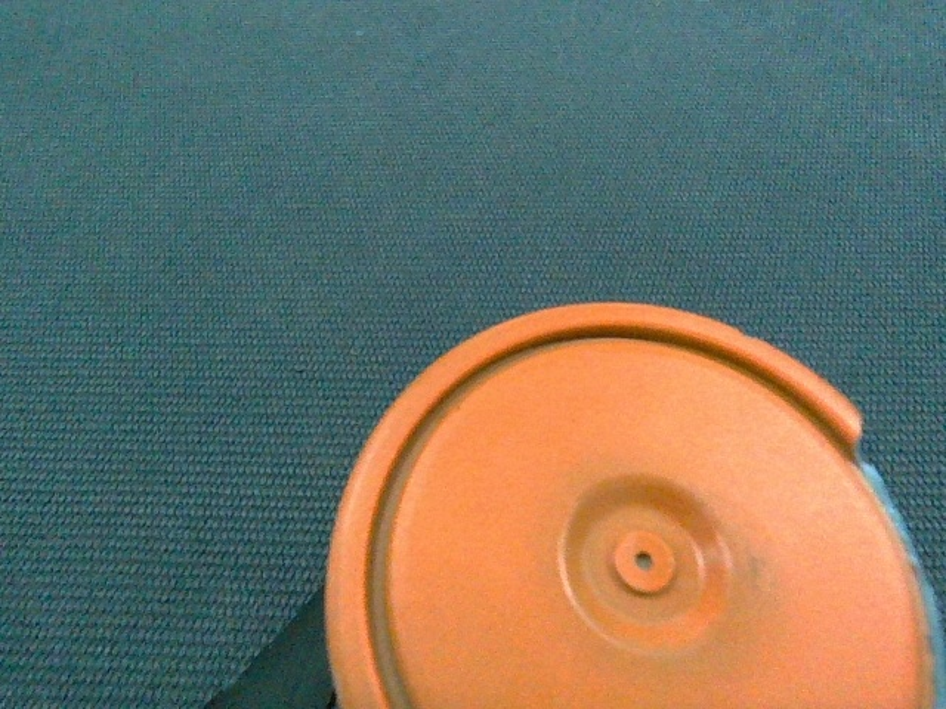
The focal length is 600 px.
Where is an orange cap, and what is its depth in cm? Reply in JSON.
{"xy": [634, 533], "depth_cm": 6.2}
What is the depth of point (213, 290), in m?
0.162
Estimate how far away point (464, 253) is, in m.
0.168
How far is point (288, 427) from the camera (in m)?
0.136
